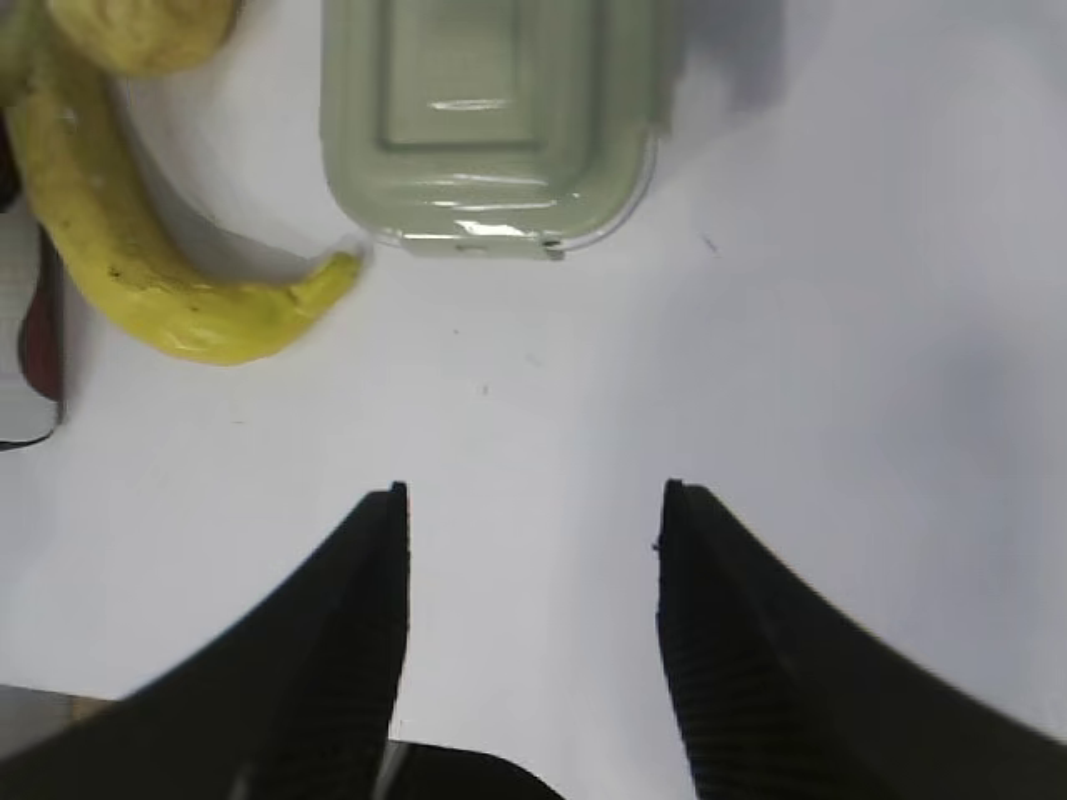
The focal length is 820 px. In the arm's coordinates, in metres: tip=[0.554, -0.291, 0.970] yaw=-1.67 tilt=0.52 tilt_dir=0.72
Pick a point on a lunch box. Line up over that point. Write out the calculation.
Lunch box: at (487, 117)
Going straight down, the gripper lands at: (708, 411)
Gap right in the image ≈ -0.052 m
Gap up in the image ≈ 0.086 m
Image right, in the arm's axes = (cos(yaw), sin(yaw)) = (cos(-1.67), sin(-1.67)) = (-0.099, -0.995)
Image up, in the arm's axes = (-sin(yaw), cos(yaw)) = (0.995, -0.099)
Move = gap right × image right + gap up × image up = -0.052 × (-0.099, -0.995) + 0.086 × (0.995, -0.099) = (0.091, 0.043) m
Target = tip + move = (0.554, -0.291) + (0.091, 0.043) = (0.645, -0.248) m
Distance to move = √(0.091² + 0.043²) = 0.101 m
Already lined up (within 0.02 m)? 0.101 ≥ 0.02, so no
